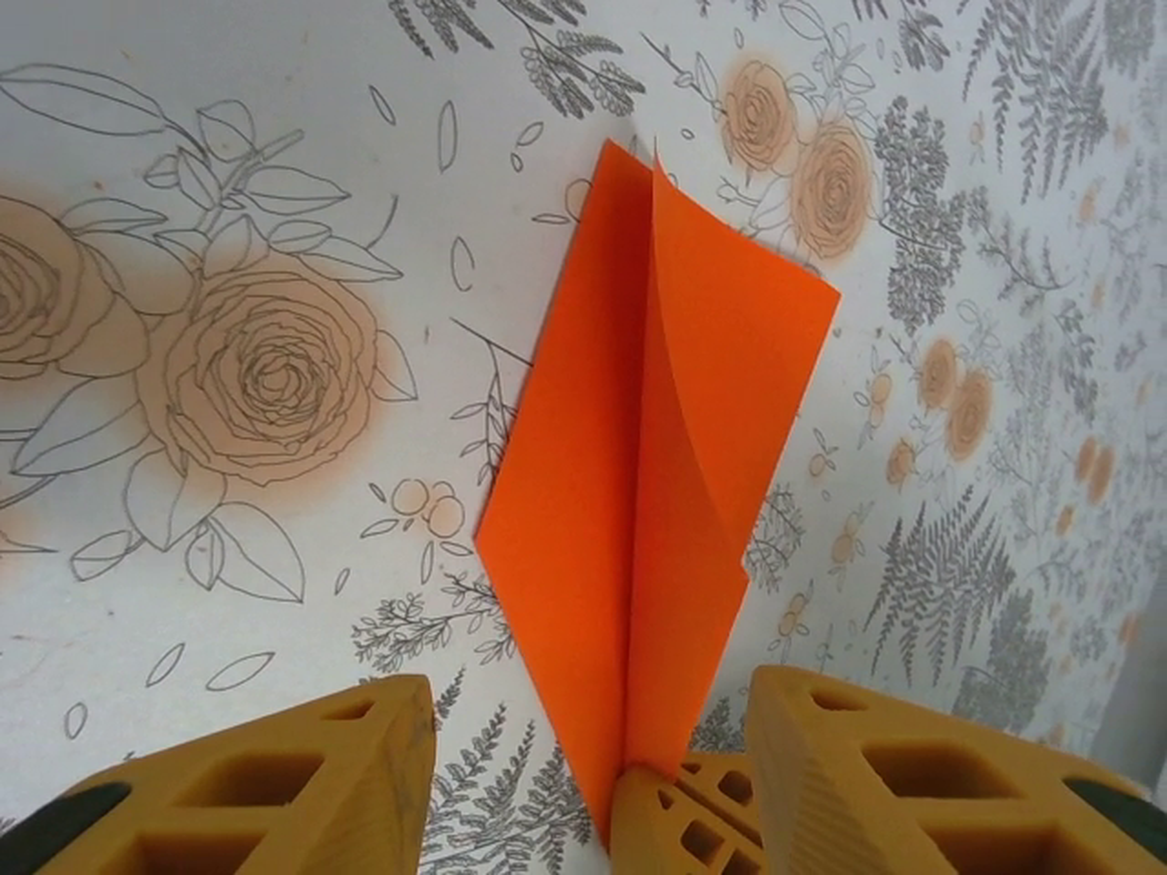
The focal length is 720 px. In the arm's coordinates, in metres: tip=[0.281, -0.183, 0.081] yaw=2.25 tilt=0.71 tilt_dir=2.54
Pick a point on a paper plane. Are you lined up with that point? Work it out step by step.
Paper plane: pixel (639, 493)
Spot straight below the gripper: (365, 543)
Gap right in the picture ≈ 0.072 m
Gap up in the picture ≈ -0.004 m
Picture right, in the arm's axes = (cos(yaw), sin(yaw)) = (cos(2.25), sin(2.25)) = (-0.628, 0.778)
Picture up, in the arm's axes = (-sin(yaw), cos(yaw)) = (-0.778, -0.628)
Move = gap right · picture right + gap up · picture up = 0.072 · (-0.628, 0.778) + (-0.004) · (-0.778, -0.628) = (-0.042, 0.059) m
Target = tip + move = (0.281, -0.183) + (-0.042, 0.059) = (0.239, -0.124) m
Length of the move = √((-0.042)² + 0.059²) = 0.072 m
Lined up (within 0.02 m)? 0.072 ≥ 0.02, so no
